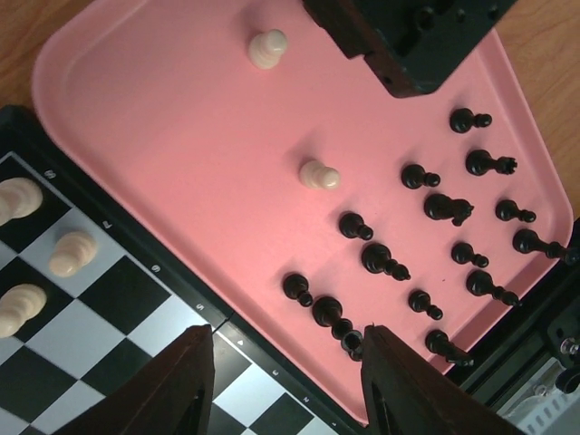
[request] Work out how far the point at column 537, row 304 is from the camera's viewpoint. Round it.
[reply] 11 in
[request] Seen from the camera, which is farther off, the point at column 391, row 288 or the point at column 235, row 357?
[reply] the point at column 391, row 288
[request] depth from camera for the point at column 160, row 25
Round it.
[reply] 7 in
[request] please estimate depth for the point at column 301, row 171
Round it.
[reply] 8 in
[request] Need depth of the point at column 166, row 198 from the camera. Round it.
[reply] 7 in
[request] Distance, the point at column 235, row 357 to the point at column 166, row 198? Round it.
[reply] 4 in
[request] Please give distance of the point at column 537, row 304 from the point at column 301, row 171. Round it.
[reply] 9 in
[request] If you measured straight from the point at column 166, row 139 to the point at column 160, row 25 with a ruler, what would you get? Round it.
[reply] 2 in
